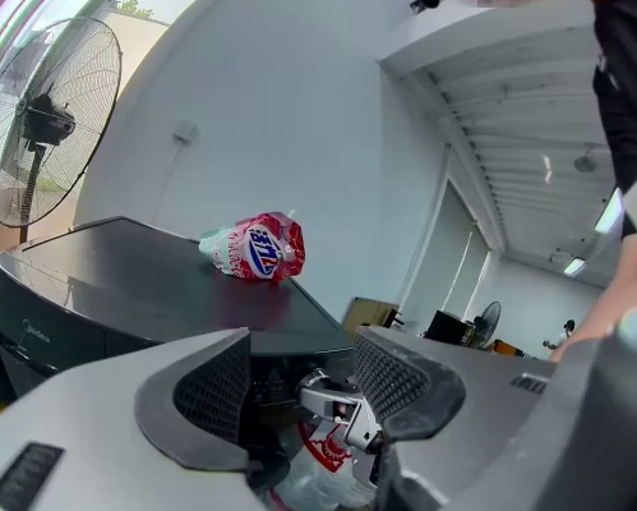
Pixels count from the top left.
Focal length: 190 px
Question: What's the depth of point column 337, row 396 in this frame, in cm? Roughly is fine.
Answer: 20

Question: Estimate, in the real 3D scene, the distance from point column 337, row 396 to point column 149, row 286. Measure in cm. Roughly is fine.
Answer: 31

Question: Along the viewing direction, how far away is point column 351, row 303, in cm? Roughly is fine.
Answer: 146

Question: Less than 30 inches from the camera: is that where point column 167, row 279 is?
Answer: yes

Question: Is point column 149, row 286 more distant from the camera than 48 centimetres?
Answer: no

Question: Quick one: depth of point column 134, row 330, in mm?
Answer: 152

